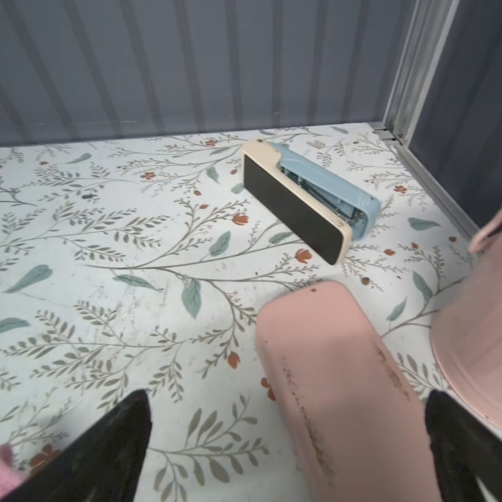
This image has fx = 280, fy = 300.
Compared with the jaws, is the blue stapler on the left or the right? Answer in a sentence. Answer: Pretty sure it's right.
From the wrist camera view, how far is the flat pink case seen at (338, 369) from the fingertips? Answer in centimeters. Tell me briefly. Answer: Looks like 7.1 cm.
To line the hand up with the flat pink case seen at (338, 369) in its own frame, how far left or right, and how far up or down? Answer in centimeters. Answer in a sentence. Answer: It's 2.5 cm right and 4.2 cm down in the gripper's frame.
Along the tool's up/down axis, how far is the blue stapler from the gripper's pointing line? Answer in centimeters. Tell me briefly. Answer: A correction of 1.2 cm up.
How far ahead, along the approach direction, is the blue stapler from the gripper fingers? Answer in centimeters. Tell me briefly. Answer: Around 17.3 cm forward.
